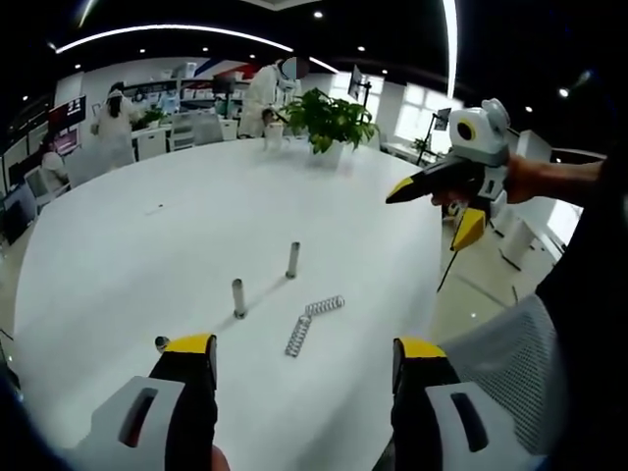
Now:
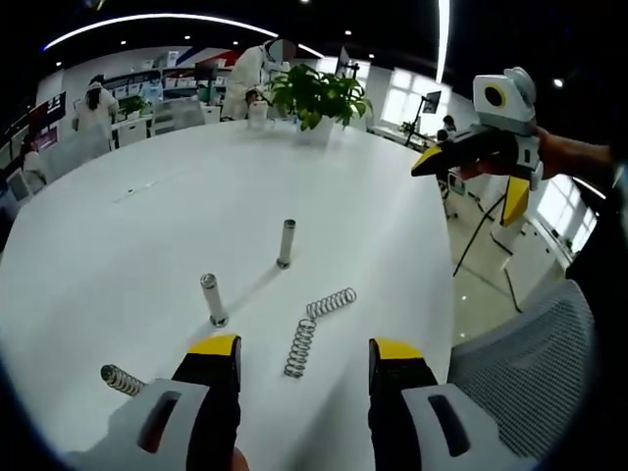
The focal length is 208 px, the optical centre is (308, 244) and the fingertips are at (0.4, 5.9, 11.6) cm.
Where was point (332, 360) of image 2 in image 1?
[324, 350]
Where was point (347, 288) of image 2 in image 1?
[338, 296]
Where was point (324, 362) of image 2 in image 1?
[317, 351]
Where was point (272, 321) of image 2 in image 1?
[279, 316]
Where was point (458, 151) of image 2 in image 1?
[429, 181]
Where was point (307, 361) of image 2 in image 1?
[302, 346]
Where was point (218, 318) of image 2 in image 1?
[240, 312]
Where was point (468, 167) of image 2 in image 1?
[440, 195]
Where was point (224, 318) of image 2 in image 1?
[244, 312]
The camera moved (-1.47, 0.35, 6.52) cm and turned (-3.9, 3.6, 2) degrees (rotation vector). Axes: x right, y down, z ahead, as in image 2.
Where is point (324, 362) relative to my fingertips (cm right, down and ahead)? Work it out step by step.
In image 1: (317, 351)
Lens distortion: too large to triangulate
Estimated depth ≈ 15.5 cm
Right of the camera ≈ 1.3 cm
Down from the camera ≈ 10.0 cm
From the fingertips = (right, down, depth) - fingertips = (1.3, 10.0, 15.5) - (0.4, 5.9, 11.6) = (0.9, 4.1, 3.9) cm
If I closed now, would that point be between the fingertips? no
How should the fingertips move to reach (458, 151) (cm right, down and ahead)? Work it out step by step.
In image 1: (429, 181)
Lens distortion: too large to triangulate
Estimated depth ≈ 17.2 cm
Right of the camera ≈ 17.0 cm
Down from the camera ≈ -10.6 cm
From the fingertips = (right, down, depth) - fingertips = (17.0, -10.6, 17.2) - (0.4, 5.9, 11.6) = (16.6, -16.5, 5.6) cm
If I closed now, would that point be between the fingertips? no
